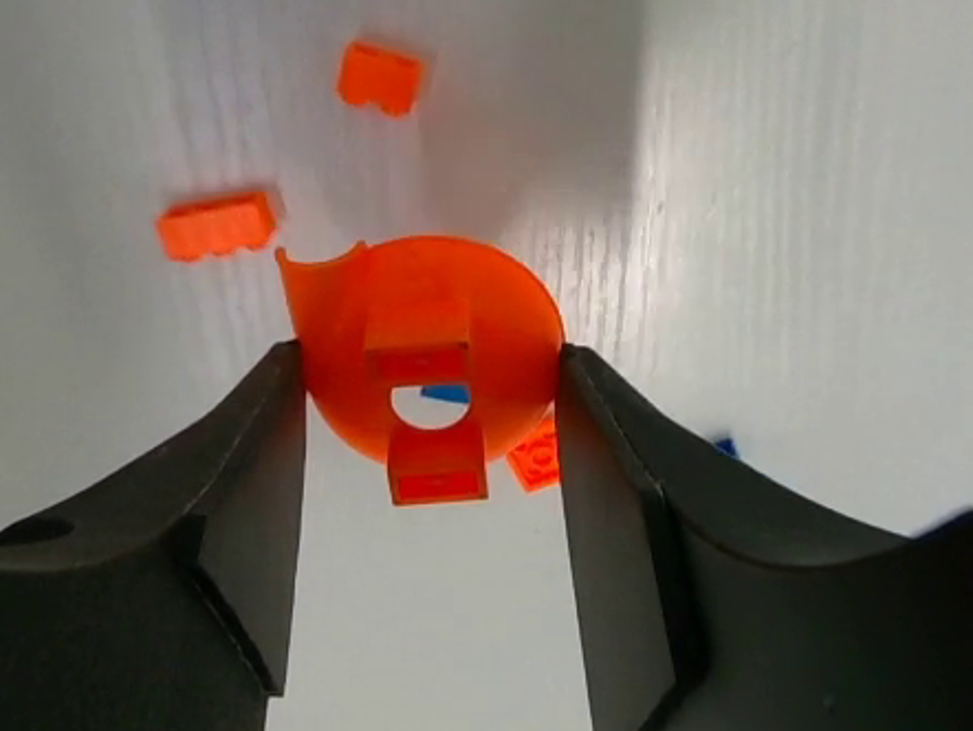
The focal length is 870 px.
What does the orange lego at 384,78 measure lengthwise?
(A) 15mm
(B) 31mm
A

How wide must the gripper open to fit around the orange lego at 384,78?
11mm.

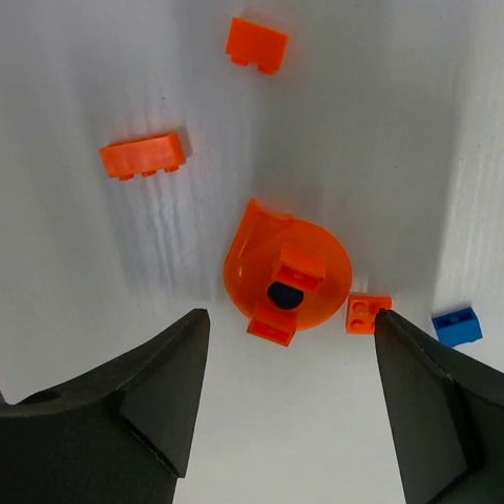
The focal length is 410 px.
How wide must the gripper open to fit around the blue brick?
16mm.

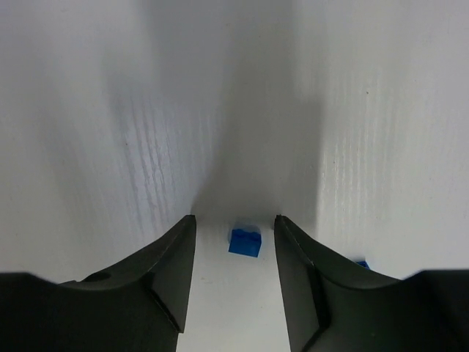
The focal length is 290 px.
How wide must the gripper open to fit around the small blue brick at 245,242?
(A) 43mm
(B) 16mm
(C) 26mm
B

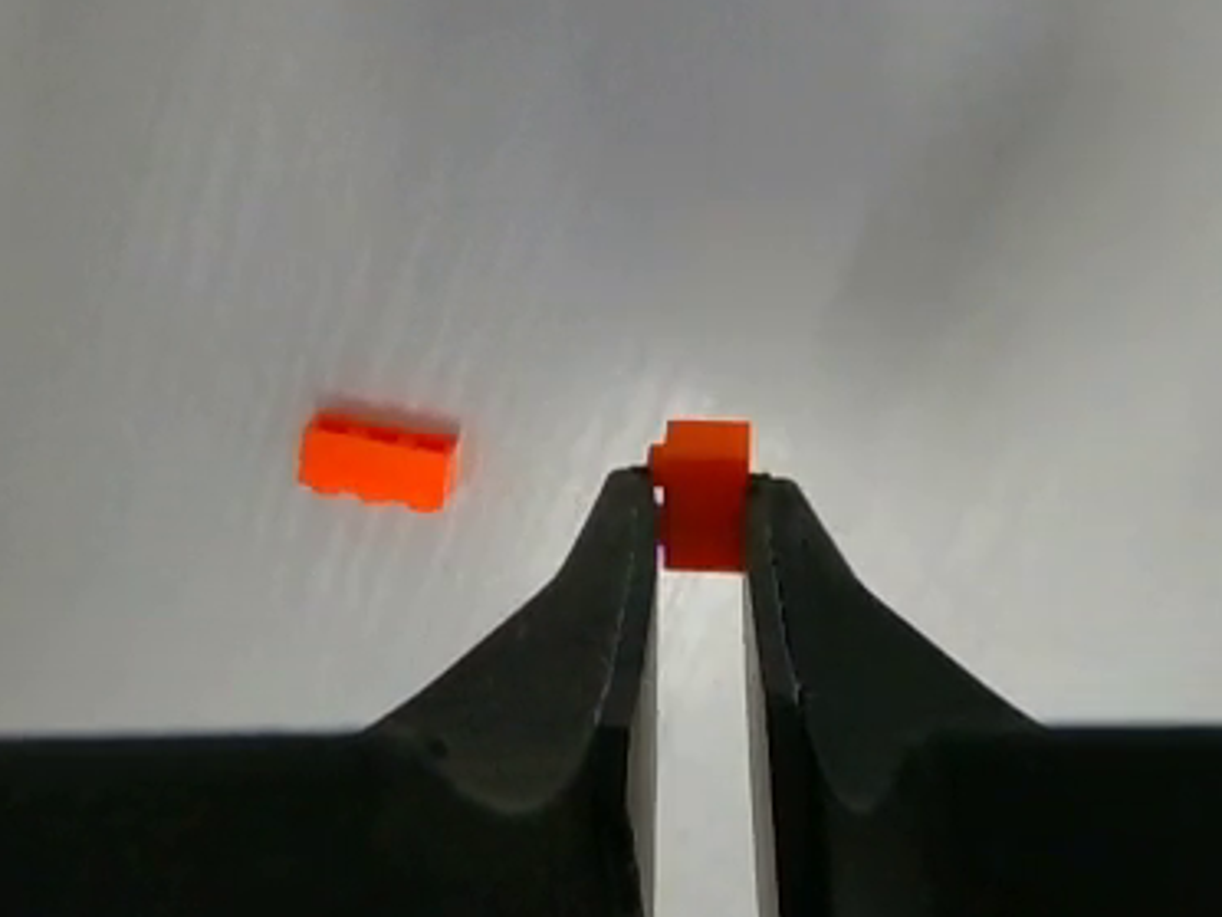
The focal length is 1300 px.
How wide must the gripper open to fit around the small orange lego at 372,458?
14mm.

